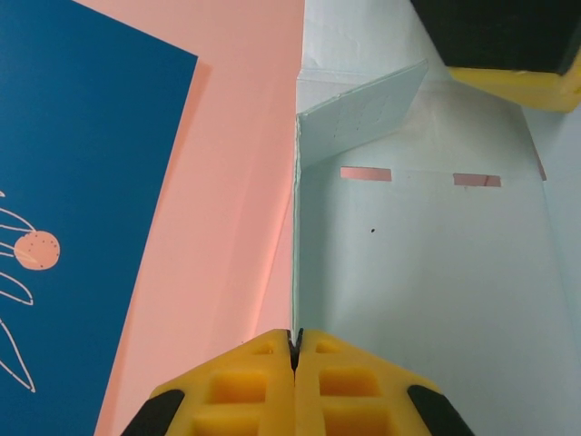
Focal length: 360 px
Which lies at a shorter distance from the camera: the spot at pixel <97, 272> or the spot at pixel <255, 76>? Use a full sentence.
=> Of the spot at pixel <97, 272> and the spot at pixel <255, 76>, the shallower in depth is the spot at pixel <97, 272>.
Relative to the spot at pixel <60, 212>, how far back does the spot at pixel <249, 329> sit (cm)? Use a full sentence.
=> The spot at pixel <249, 329> is farther from the camera than the spot at pixel <60, 212> by 7.6 centimetres.
Estimate depth: the spot at pixel <215, 283>. Use cm. Use a full sentence.
=> The z-distance from the camera to the spot at pixel <215, 283> is 39.4 centimetres.
